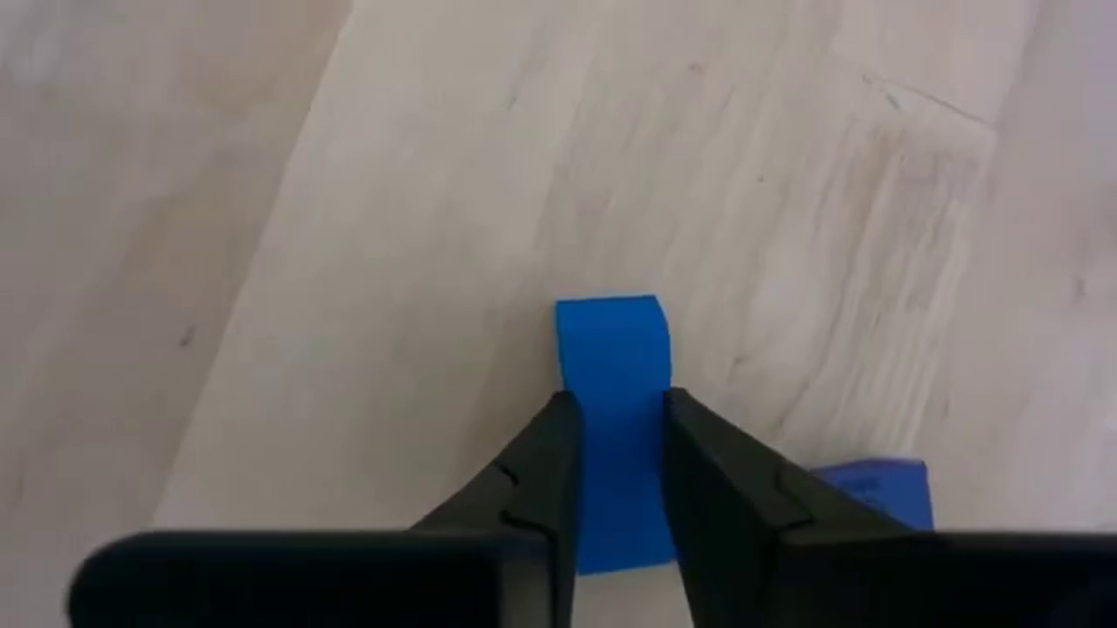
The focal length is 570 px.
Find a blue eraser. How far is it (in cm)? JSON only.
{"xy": [615, 341], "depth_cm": 9.6}
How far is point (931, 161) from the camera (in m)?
0.104
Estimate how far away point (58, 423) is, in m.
0.086
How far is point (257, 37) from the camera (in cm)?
8.9
